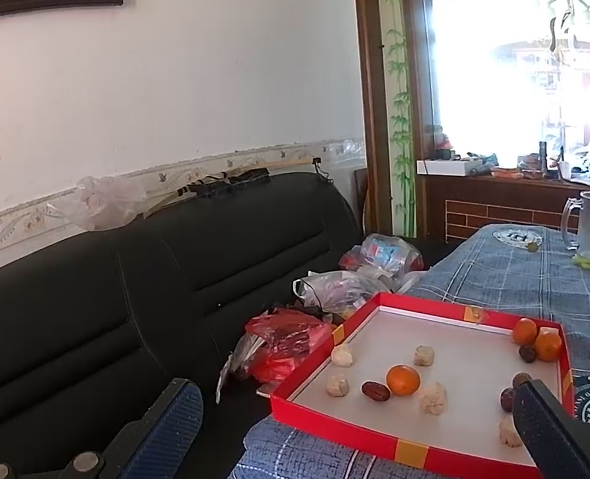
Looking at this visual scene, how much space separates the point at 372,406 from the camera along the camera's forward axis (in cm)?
30.3

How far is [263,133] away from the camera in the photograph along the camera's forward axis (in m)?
1.466

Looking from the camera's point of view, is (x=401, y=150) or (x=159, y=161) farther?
(x=401, y=150)

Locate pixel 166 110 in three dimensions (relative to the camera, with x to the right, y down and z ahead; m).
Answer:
(-0.436, -0.427, 1.137)

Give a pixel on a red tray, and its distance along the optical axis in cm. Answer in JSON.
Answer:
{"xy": [410, 453], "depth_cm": 22.6}

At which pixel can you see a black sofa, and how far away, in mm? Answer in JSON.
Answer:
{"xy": [60, 324], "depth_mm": 712}

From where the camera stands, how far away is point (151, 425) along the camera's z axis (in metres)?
0.080

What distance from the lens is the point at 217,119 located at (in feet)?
4.252

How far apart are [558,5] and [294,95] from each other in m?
1.221

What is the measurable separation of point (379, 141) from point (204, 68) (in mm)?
858

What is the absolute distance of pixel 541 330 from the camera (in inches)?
14.12

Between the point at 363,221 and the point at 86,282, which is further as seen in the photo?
the point at 363,221

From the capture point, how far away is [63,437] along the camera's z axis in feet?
2.007

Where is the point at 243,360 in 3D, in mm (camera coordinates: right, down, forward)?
(-132, 295, 883)

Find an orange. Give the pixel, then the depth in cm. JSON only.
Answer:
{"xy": [402, 379], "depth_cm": 30.5}

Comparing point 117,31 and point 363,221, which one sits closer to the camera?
point 117,31

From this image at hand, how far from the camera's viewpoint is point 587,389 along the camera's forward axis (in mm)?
270

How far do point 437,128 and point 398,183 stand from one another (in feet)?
1.095

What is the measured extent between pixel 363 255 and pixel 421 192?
0.493m

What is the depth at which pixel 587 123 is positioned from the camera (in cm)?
108.6
